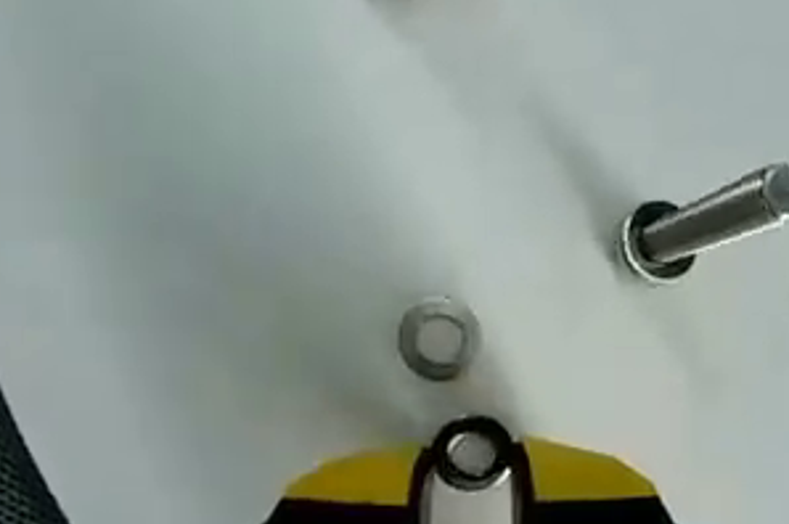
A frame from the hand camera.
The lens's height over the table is 5.2 in.
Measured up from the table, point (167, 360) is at 0.0 in.
